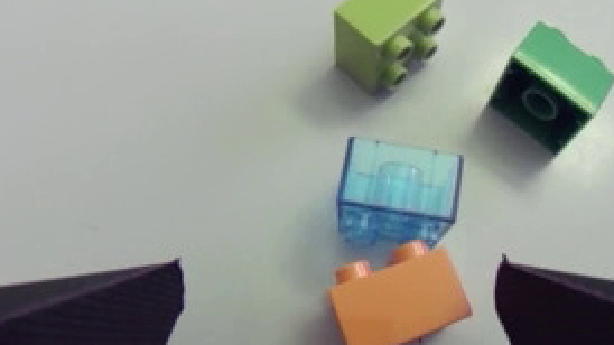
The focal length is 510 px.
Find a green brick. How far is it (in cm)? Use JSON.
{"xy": [554, 84], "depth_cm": 14.0}
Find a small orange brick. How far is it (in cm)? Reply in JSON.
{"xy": [399, 303], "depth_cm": 11.8}
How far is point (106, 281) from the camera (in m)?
0.082
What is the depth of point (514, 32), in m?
0.184
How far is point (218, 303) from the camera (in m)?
0.149
